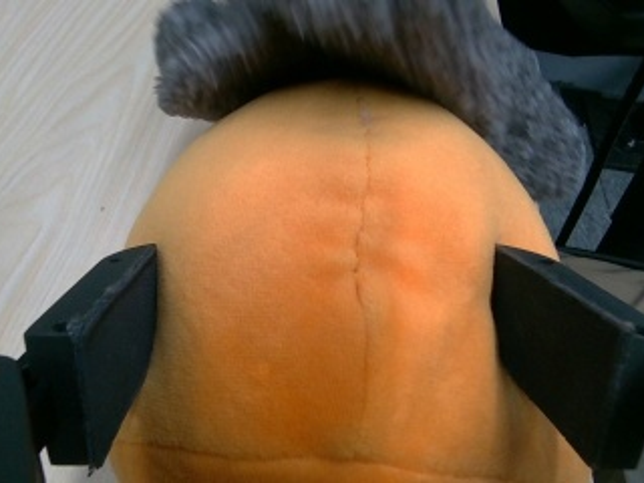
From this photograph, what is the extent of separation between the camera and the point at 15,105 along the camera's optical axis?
237mm

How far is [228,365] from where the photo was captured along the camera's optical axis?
76mm

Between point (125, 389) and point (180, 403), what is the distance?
0.011 m

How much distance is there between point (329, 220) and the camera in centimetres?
8.0

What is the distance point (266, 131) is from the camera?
0.091 metres

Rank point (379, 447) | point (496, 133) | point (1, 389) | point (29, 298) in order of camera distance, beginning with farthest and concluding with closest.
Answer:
1. point (29, 298)
2. point (496, 133)
3. point (379, 447)
4. point (1, 389)

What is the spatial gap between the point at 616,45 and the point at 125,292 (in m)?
0.313

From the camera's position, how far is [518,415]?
0.082m

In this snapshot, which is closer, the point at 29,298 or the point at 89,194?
the point at 29,298

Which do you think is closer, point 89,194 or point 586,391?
point 586,391

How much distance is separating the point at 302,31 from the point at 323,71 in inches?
0.45

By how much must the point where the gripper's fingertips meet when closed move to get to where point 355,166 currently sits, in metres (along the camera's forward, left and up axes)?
(-0.030, -0.007, 0.022)

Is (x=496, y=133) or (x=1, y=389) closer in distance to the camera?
(x=1, y=389)

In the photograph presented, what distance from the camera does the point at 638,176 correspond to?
0.432 metres

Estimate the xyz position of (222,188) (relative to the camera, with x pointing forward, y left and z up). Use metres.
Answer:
(0.082, 0.019, 0.010)

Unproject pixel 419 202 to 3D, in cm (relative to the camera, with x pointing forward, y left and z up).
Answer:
(8.4, -1.8, 0.7)

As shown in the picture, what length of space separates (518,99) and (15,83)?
0.275 m

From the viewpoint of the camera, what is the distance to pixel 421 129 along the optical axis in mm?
96

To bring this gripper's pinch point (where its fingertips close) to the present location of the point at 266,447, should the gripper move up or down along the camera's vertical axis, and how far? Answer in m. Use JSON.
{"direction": "down", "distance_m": 0.028}

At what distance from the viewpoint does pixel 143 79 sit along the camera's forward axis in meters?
0.257

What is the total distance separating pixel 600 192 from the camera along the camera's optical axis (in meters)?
1.145

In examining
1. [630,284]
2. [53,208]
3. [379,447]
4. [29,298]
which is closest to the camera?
[379,447]

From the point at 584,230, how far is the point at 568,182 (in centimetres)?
106.2

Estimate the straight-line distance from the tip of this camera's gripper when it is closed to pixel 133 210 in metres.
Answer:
0.126

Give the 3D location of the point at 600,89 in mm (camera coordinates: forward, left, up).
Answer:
(1339, -807, 443)

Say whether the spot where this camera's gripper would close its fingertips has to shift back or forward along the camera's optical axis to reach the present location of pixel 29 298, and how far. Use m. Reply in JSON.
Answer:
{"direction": "forward", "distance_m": 0.056}

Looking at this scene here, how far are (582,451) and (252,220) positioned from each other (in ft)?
0.204
